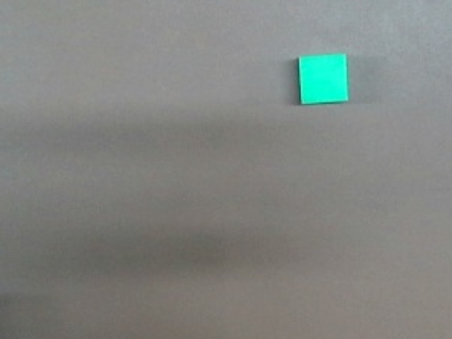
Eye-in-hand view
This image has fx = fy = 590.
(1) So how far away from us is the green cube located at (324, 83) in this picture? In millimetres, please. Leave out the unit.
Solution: 441
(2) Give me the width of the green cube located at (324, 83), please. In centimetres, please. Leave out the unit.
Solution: 3.5
